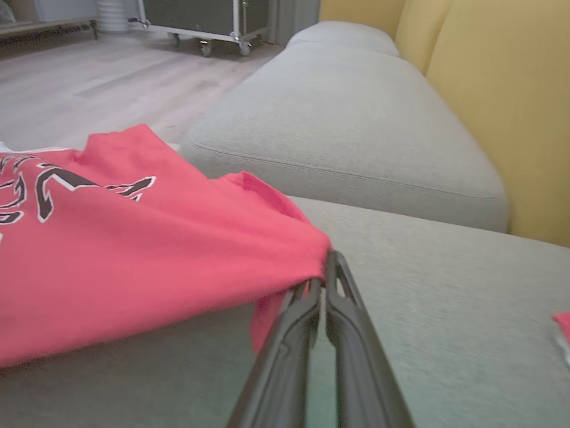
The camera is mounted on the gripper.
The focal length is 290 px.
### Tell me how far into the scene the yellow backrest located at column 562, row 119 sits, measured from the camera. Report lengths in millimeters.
Looks like 396 millimeters.

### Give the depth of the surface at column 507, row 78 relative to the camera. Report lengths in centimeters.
Estimated at 57.1 centimeters.

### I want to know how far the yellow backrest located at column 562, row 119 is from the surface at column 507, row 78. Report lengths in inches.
Estimated: 9.0 inches.

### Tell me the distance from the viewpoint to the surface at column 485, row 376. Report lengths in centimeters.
Approximately 15.2 centimeters.

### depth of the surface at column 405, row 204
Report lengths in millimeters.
That's 433 millimeters.

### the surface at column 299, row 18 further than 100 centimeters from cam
Yep.

